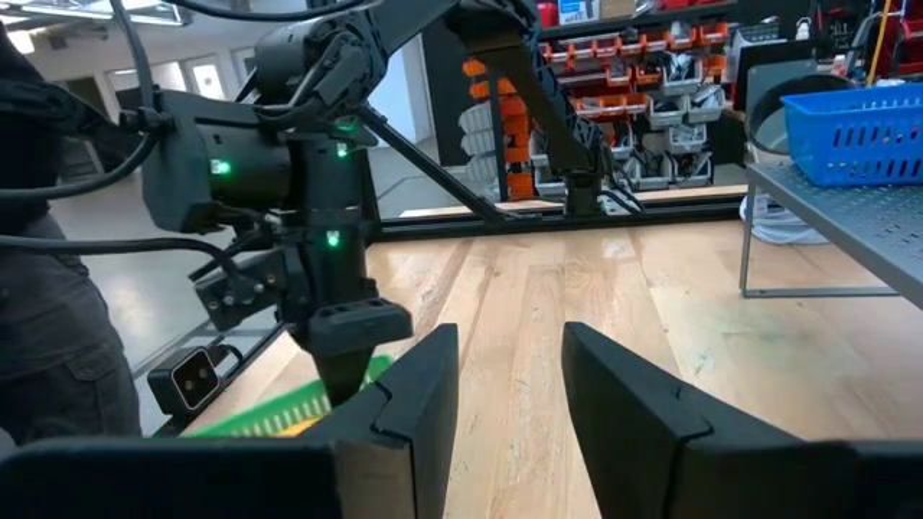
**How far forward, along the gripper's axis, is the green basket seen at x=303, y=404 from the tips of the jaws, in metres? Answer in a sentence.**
The approach-axis offset between the TCP and the green basket seen at x=303, y=404 is 0.184 m.

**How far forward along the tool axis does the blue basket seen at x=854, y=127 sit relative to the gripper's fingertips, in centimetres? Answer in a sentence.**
In the pointing direction, the distance still to close between the jaws and the blue basket seen at x=854, y=127 is 24.9 cm.

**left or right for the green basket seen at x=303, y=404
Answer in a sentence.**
To reach the green basket seen at x=303, y=404, the hand has to go left.

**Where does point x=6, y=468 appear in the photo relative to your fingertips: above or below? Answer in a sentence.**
Point x=6, y=468 appears below the fingertips in the photo.

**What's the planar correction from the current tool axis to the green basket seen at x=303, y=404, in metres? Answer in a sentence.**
In the gripper's frame, pointing the fingers straight at the green basket seen at x=303, y=404 calls for a shift of 0.128 m left and 0.161 m down.

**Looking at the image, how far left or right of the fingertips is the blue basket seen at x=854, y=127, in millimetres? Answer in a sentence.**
The off-center distance of the blue basket seen at x=854, y=127 from the gripper centerline is 270 mm right.

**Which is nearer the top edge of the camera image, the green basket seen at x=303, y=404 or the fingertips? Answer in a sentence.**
The fingertips are closer to the top edge than the green basket seen at x=303, y=404.

